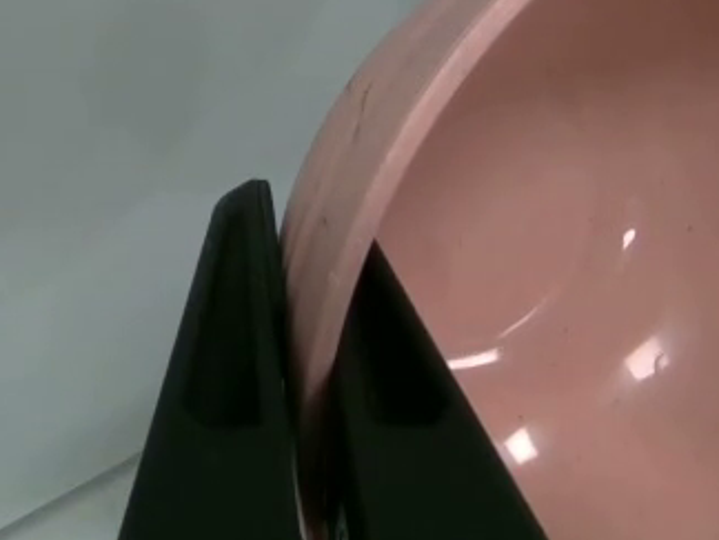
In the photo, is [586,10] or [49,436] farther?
[49,436]

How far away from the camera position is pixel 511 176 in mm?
165

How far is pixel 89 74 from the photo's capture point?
0.215m

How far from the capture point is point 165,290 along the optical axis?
1.161 feet

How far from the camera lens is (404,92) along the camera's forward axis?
9.3 centimetres

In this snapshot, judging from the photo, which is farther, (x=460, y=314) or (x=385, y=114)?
(x=460, y=314)

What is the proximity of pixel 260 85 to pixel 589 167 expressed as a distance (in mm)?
142

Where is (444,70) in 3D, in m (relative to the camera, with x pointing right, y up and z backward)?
(0.010, 0.024, -0.089)

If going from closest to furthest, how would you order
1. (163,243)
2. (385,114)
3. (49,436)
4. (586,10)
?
1. (385,114)
2. (586,10)
3. (163,243)
4. (49,436)

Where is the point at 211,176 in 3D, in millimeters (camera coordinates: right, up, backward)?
(-62, 39, -301)

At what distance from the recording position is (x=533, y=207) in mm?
171

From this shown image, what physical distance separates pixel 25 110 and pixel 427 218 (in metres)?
0.132

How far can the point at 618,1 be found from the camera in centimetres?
14.0

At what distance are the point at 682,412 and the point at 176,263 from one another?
227 millimetres

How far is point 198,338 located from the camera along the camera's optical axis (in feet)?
0.315

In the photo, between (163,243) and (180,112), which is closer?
(180,112)

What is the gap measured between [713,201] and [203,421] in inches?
5.30

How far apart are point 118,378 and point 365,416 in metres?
0.347

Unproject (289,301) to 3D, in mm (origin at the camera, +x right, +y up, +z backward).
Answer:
(-10, -4, -102)

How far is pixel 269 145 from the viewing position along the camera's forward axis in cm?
31.1

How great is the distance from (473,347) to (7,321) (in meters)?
0.207

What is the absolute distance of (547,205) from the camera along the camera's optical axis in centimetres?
17.2

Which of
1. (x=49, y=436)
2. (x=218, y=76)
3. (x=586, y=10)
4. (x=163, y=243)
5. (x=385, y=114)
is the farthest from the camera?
(x=49, y=436)
